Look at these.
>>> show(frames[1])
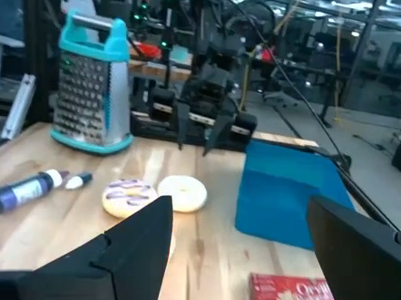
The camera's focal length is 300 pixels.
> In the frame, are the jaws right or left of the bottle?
right
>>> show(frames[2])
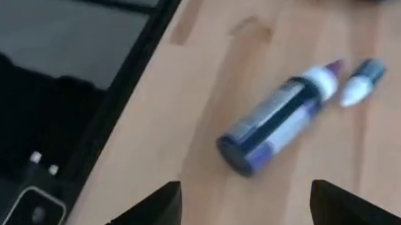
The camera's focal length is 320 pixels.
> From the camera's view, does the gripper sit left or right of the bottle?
left
